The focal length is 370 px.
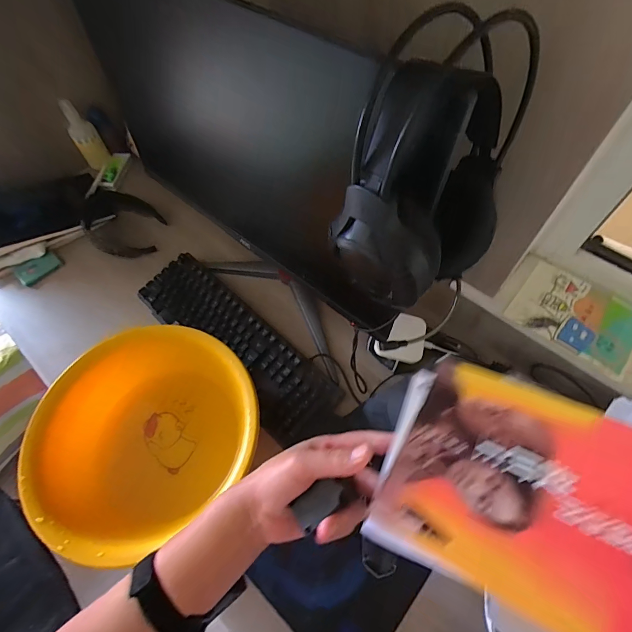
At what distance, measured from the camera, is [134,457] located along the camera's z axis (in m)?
0.583

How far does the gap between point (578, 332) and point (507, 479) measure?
0.378m

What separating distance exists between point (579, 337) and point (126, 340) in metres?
0.687

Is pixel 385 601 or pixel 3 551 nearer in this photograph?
pixel 385 601

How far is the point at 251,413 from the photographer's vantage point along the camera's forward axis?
509 mm

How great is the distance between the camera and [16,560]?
81.0 cm

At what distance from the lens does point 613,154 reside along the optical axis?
44.4 centimetres

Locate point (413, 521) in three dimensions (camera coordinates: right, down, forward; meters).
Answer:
(0.069, 0.145, 0.259)

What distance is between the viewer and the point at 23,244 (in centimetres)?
75.0

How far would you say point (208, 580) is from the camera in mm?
307

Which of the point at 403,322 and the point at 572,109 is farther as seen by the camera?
the point at 403,322

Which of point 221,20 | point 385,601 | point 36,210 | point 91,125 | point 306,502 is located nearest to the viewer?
point 306,502

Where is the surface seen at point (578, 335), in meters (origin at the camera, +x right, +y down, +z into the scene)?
(0.383, 0.028, 0.536)

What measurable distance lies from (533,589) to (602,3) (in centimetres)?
41.7

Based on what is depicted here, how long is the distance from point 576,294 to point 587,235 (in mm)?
90

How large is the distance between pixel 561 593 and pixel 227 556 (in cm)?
24.3

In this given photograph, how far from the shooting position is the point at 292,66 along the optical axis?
29.64 inches

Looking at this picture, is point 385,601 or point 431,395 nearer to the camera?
point 431,395

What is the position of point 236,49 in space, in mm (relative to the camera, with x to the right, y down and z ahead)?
(-151, -507, 697)

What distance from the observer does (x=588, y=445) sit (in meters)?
0.264

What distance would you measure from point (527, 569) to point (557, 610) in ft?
0.073

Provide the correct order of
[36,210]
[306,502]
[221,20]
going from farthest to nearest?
[36,210]
[221,20]
[306,502]

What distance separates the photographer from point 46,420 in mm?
518
